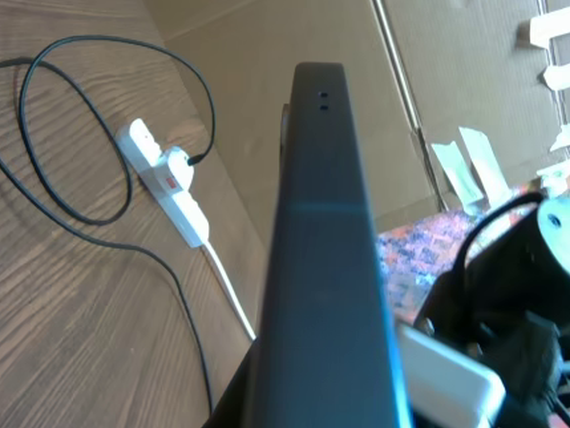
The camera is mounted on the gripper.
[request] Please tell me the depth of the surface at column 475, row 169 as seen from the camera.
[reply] The depth is 1.005 metres.
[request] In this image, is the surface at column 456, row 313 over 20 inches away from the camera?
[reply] no
